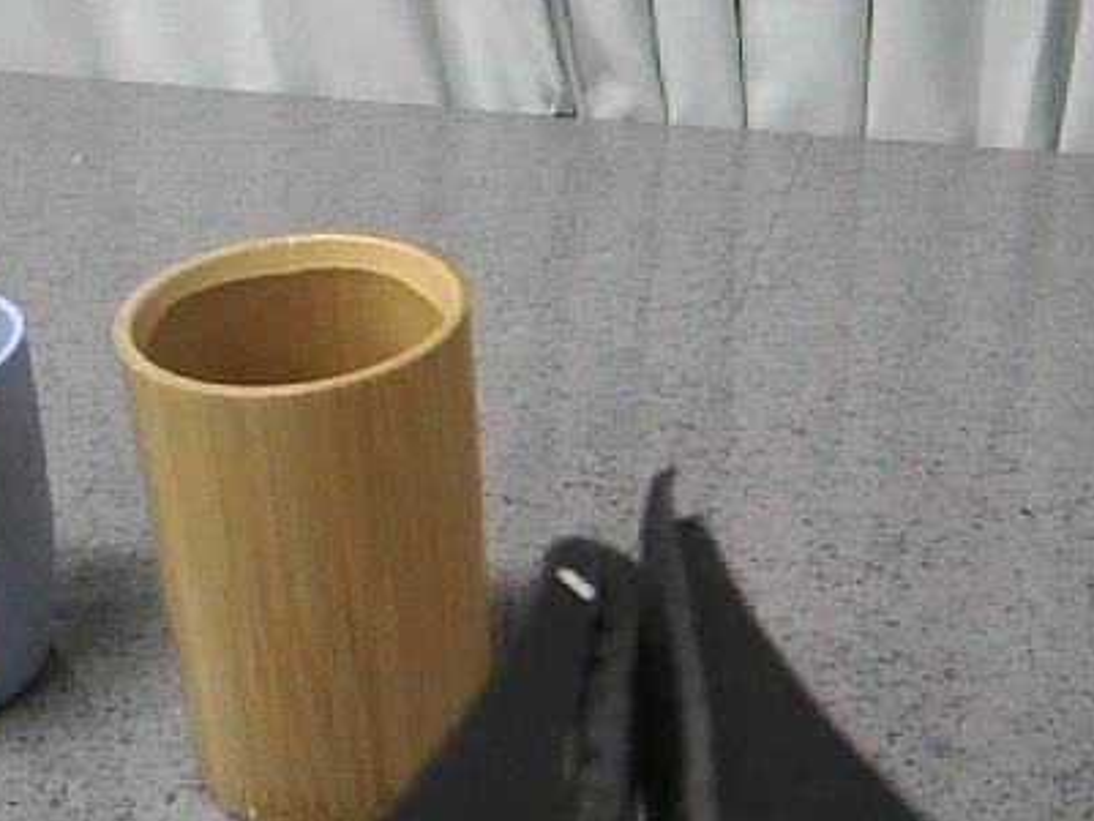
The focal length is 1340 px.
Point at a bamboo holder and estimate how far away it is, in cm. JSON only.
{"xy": [377, 465], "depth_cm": 29.8}
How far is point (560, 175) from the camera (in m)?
0.74
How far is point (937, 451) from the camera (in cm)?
49.0
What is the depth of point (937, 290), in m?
0.61
